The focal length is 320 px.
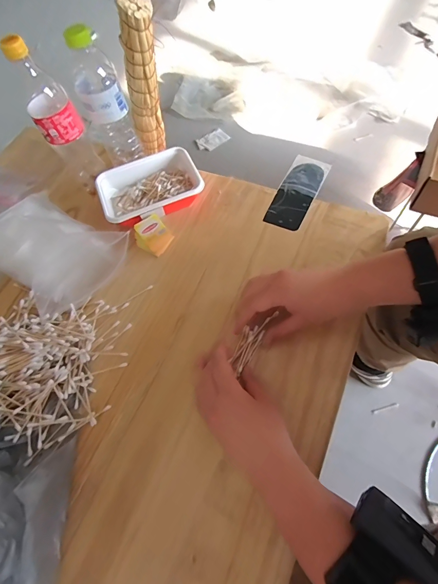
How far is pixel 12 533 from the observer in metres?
0.324

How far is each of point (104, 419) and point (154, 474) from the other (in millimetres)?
95

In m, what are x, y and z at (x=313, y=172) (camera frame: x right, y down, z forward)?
(0.167, -0.211, 0.568)

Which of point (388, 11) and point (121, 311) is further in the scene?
point (388, 11)

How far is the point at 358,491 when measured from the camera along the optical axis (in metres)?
0.768

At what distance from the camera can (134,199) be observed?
1.809 ft

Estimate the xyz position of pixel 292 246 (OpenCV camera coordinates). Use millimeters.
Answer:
(115, -71, 499)

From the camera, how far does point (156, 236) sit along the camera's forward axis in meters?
0.504

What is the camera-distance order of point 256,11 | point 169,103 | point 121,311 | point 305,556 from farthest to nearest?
point 256,11
point 169,103
point 121,311
point 305,556

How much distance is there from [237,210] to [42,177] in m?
0.367

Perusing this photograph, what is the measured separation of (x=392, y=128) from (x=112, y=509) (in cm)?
151.9

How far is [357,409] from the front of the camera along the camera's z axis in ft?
2.874

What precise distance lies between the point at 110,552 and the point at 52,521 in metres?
0.076

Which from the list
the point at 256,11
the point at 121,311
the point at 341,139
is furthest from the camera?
the point at 256,11

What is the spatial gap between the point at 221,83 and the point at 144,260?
129.1 cm

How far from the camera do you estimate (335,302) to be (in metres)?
0.368

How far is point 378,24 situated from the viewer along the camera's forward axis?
4.953 feet

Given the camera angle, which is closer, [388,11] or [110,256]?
[110,256]

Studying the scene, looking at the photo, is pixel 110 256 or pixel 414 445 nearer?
pixel 110 256

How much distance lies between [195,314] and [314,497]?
0.881 feet

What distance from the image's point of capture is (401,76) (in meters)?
1.396

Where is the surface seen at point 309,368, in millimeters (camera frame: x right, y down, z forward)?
(120, 101, 422)

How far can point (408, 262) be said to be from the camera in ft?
1.172
